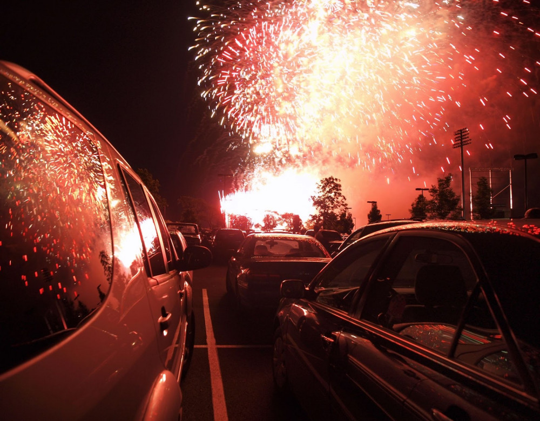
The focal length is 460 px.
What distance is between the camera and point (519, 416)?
4.35 feet

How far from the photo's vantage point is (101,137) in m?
2.02

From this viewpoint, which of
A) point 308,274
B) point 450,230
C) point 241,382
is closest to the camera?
point 450,230

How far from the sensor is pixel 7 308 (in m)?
1.01

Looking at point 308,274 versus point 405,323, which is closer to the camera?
point 405,323

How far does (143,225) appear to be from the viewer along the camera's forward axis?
2697 mm

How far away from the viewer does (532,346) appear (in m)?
1.48

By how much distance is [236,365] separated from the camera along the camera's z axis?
5461 mm

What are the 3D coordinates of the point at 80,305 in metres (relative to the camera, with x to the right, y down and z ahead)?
(-0.53, 0.27, 1.30)

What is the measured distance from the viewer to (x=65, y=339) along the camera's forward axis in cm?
119

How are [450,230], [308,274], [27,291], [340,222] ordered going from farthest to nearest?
[340,222] → [308,274] → [450,230] → [27,291]

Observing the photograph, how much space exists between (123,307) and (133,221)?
0.70 metres

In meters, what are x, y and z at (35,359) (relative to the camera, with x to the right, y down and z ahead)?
(-0.53, 0.34, 1.05)

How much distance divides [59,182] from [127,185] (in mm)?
983

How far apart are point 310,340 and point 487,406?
1906mm

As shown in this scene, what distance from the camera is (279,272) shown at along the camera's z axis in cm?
753

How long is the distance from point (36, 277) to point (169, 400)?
120 cm

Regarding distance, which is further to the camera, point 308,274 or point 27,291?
point 308,274

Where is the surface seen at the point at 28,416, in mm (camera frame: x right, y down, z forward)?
(-513, 437, 983)

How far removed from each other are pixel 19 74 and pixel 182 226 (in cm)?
2685

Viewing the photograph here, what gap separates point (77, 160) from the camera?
159cm

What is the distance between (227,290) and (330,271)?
8.07m

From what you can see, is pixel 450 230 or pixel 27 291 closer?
pixel 27 291
